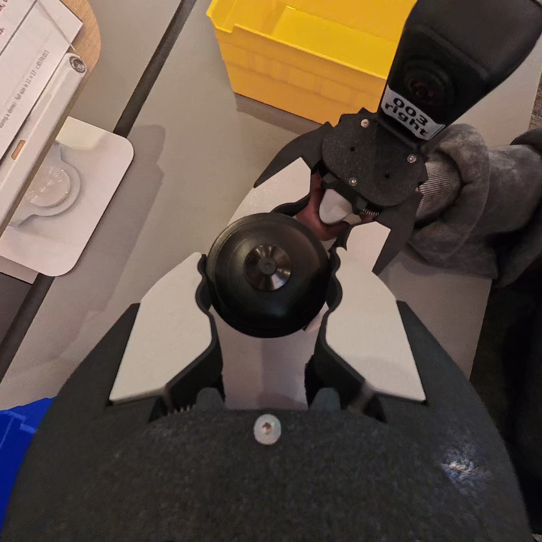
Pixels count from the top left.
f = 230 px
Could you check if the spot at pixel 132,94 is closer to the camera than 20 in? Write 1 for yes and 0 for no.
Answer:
1
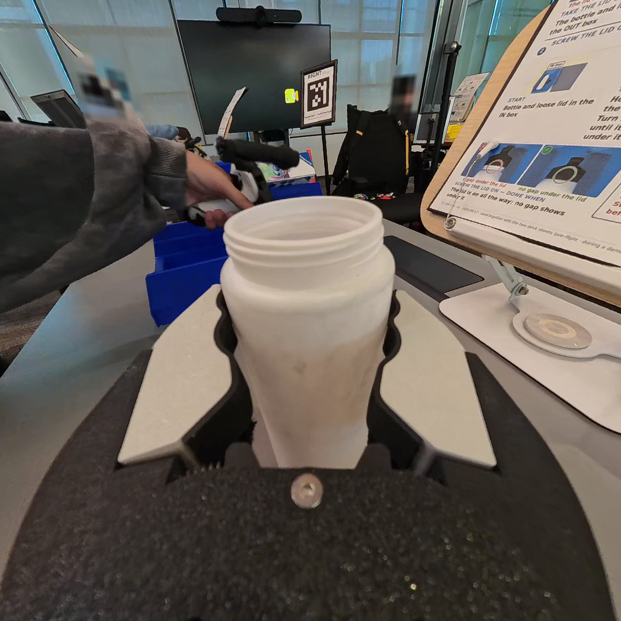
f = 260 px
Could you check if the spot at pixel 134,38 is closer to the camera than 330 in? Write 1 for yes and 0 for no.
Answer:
1
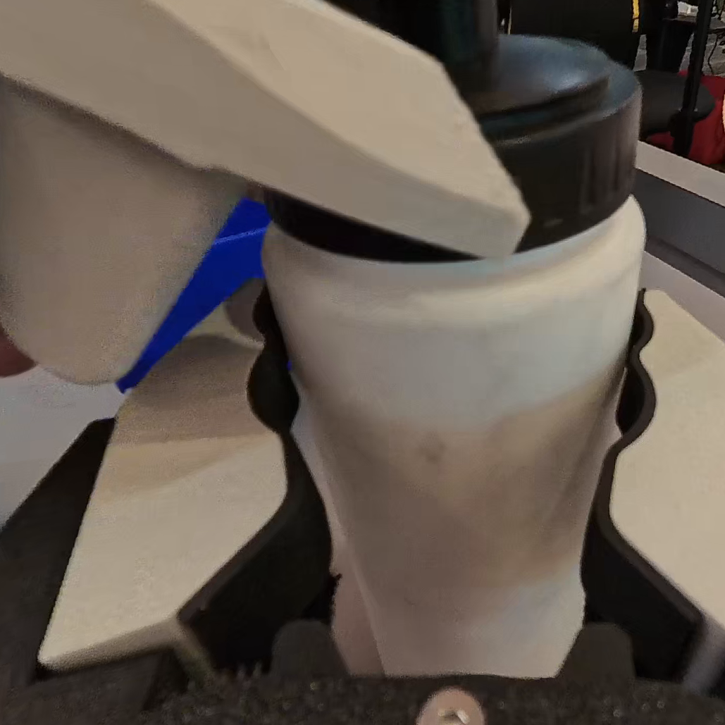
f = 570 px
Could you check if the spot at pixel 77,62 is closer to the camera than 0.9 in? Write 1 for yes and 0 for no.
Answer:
0
